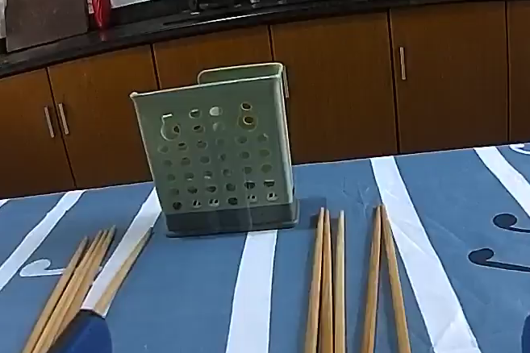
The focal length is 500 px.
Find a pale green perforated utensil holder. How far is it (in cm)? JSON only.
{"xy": [215, 140], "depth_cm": 41.9}
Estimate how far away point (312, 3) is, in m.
1.513
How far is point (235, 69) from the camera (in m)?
0.451
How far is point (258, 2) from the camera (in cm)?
162.5
